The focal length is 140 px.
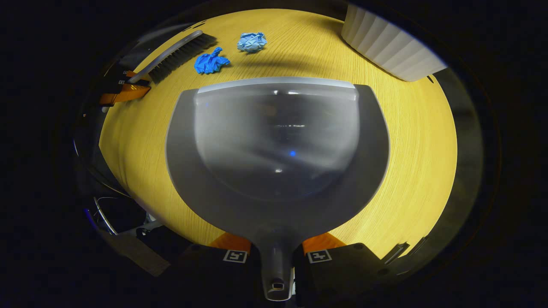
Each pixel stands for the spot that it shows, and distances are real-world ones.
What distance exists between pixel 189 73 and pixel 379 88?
0.276 m

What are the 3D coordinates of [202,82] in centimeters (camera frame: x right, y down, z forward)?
(-9.7, -11.3, 13.8)

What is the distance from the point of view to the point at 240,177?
0.138 metres

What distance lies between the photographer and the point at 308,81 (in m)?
0.120

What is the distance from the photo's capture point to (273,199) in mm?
136

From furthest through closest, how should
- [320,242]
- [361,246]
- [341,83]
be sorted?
[341,83]
[320,242]
[361,246]

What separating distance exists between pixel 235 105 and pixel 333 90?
106 mm

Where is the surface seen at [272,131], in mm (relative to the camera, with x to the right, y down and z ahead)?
(-3, -29, 133)

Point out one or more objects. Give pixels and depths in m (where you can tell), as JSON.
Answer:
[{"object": "bin", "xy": [389, 40]}, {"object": "paper balls", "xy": [210, 62], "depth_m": 0.118}, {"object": "broom", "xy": [175, 53]}]

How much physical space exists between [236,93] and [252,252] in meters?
0.163

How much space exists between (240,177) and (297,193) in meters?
0.062

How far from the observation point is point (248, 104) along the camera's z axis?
0.427 ft

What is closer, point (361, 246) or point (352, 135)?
point (361, 246)

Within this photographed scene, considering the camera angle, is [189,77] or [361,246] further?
[189,77]

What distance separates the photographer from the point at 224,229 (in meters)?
0.095

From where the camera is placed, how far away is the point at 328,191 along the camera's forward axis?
0.421 ft

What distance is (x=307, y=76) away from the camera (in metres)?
0.132

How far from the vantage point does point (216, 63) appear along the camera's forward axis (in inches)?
4.70
